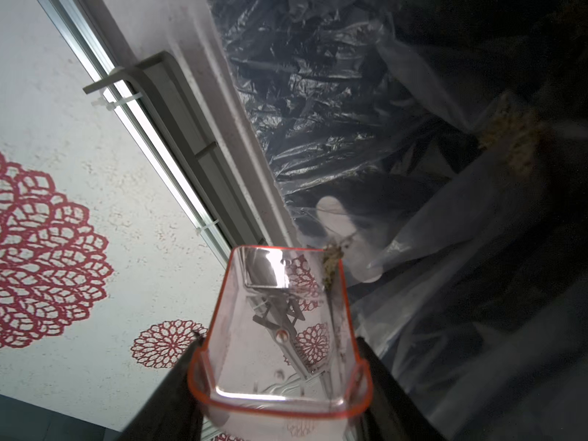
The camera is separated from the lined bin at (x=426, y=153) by 20.0 centimetres.
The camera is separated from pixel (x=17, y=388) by 47.2 centimetres.
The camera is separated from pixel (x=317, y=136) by 21.3 centimetres.
